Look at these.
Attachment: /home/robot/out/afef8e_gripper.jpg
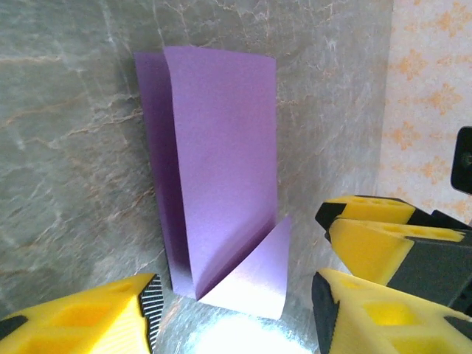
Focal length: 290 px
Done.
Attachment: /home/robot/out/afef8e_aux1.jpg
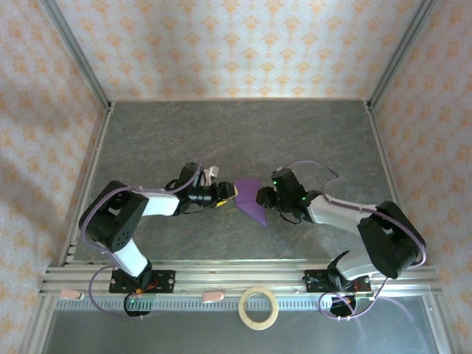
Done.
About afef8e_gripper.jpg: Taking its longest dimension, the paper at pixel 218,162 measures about 0.118 m.
